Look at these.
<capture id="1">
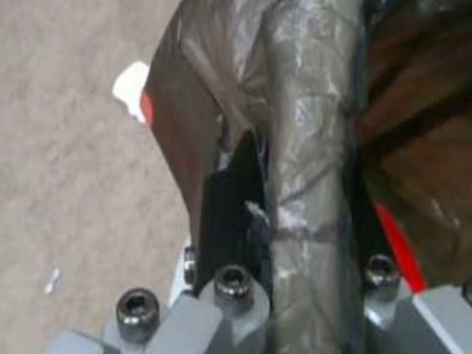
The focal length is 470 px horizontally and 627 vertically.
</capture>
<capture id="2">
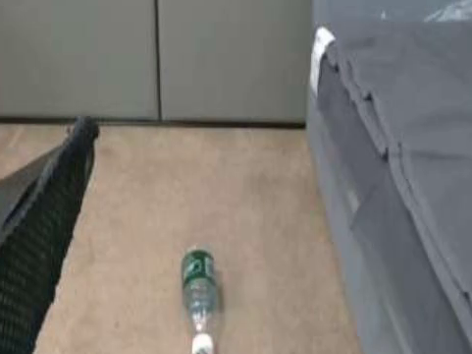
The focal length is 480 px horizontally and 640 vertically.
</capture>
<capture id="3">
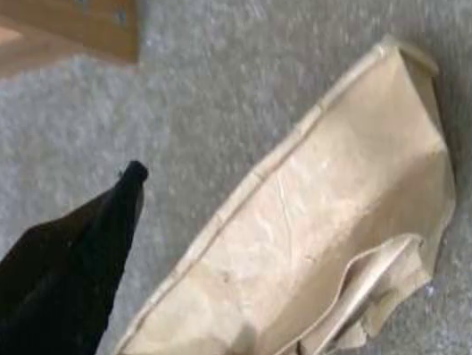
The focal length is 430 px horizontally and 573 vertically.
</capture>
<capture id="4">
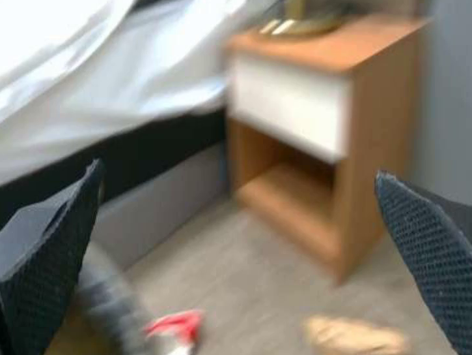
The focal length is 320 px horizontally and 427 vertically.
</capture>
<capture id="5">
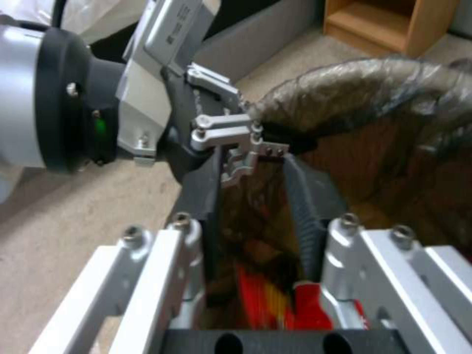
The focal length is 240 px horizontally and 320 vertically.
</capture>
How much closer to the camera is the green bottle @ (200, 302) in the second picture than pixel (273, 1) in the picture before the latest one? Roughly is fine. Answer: 0.23 metres
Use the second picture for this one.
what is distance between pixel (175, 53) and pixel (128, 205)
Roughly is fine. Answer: 0.37 metres
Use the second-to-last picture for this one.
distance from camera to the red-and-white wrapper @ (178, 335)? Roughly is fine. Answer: 0.70 metres
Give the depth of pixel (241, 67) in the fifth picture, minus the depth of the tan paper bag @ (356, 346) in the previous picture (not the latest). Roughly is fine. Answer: 0.39 metres
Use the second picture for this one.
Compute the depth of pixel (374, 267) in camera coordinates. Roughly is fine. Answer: 0.51 metres
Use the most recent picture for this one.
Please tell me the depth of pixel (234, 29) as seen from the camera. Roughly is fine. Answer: 0.94 metres
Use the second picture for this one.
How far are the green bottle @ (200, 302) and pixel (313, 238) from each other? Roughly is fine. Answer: 0.28 metres
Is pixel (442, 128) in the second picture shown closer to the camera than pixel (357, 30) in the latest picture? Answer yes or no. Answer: yes
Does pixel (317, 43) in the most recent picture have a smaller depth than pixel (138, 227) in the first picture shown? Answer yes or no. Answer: no
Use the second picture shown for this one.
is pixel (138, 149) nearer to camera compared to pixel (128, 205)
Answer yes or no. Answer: no
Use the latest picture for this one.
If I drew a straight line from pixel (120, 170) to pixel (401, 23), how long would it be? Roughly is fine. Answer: 1.20 metres
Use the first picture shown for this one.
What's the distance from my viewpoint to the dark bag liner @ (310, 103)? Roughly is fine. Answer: 0.11 metres
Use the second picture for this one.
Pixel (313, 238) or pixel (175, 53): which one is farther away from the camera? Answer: pixel (175, 53)
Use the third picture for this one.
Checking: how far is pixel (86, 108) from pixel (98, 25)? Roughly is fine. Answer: 0.05 metres
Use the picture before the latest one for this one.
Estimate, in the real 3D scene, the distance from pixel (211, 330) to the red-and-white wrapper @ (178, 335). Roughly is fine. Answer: 0.10 metres
